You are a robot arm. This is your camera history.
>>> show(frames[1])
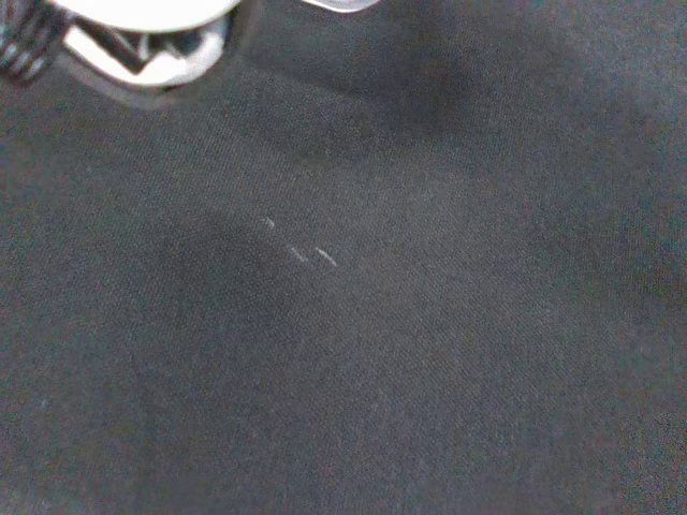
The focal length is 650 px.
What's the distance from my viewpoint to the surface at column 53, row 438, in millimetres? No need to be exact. 125 millimetres.
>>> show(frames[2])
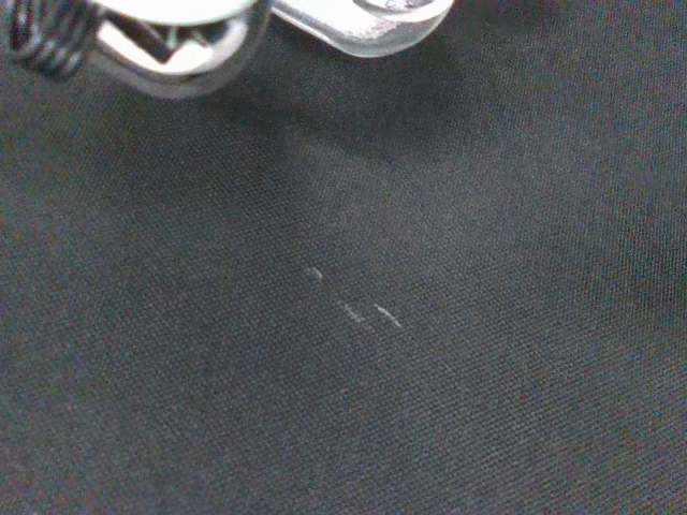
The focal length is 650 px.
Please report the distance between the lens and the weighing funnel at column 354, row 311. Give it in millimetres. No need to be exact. 120 millimetres.
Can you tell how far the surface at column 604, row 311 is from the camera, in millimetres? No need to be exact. 128 millimetres.
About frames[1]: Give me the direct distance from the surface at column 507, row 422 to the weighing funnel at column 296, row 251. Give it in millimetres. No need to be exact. 59 millimetres.
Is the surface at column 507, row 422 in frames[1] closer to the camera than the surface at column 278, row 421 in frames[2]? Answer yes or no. No.
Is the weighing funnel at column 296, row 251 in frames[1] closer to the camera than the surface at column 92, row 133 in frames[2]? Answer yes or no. No.
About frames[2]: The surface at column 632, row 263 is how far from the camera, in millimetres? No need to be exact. 133 millimetres.
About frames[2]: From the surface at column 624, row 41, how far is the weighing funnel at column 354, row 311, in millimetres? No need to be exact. 94 millimetres.
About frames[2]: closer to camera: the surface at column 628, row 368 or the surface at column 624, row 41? The surface at column 628, row 368.
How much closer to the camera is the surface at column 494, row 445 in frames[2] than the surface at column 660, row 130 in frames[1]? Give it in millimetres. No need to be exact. 66 millimetres.
